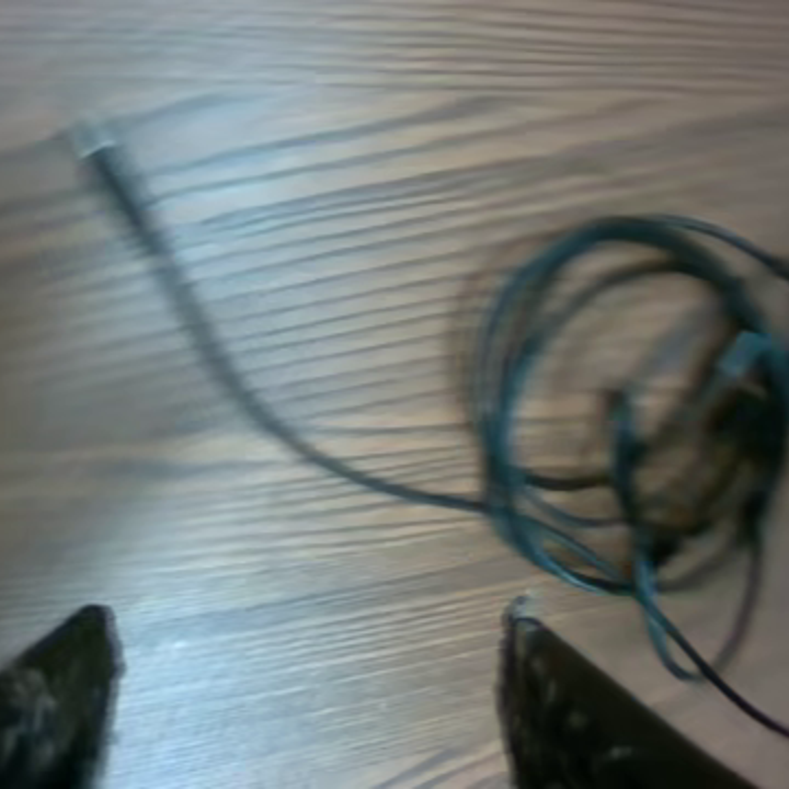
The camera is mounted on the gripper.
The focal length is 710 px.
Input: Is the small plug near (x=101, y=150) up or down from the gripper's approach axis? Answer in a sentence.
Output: In the gripper's frame, the vertical direction toward the small plug near (x=101, y=150) is up.
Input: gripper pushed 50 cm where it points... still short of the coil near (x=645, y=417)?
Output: nope
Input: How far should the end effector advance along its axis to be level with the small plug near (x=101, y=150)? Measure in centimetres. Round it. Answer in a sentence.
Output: The small plug near (x=101, y=150) lies ahead of the gripper tips, along the gripper axis, by 18 cm.
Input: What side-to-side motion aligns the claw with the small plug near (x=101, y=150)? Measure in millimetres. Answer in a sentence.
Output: The off-center distance of the small plug near (x=101, y=150) from the gripper centerline is 72 mm left.
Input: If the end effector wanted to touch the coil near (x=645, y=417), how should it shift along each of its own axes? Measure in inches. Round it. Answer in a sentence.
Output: The TCP reaches the coil near (x=645, y=417) after a tool-frame translation of 6 in right, 3 in down and 9 in forward.
